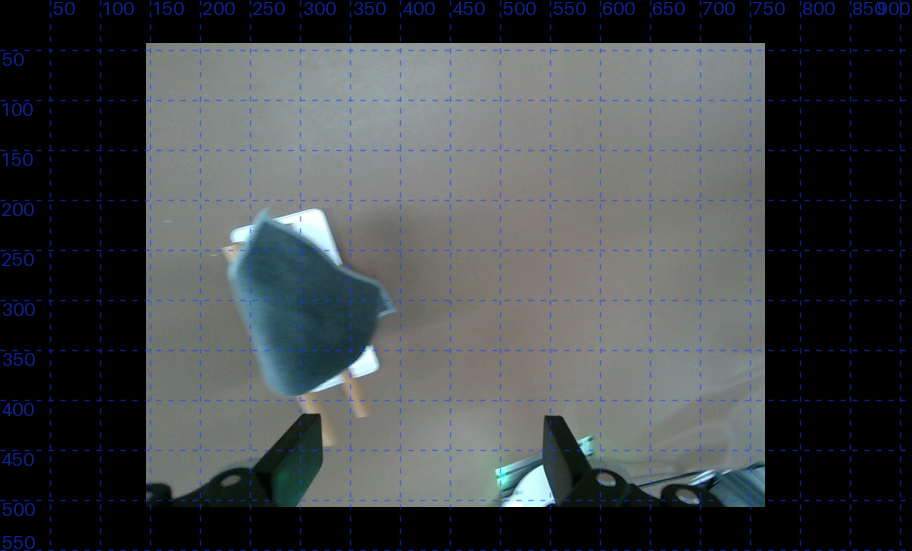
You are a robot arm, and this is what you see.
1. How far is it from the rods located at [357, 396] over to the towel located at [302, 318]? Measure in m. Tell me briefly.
Best guess: 0.127 m.
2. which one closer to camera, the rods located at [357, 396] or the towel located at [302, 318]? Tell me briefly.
The towel, it seems.
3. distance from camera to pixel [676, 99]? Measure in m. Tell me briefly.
Approximately 0.547 m.
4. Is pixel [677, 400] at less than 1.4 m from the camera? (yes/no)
Yes
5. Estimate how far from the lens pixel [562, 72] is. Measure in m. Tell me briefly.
Looks like 0.491 m.
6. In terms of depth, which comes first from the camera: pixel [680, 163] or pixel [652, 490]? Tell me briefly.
Pixel [680, 163].
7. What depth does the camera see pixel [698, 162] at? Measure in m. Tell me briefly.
Roughly 0.590 m.
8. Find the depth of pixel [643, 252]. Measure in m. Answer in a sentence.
Pixel [643, 252] sits about 0.612 m away.
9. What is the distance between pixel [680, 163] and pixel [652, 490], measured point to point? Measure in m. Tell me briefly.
Somewhere around 0.670 m.
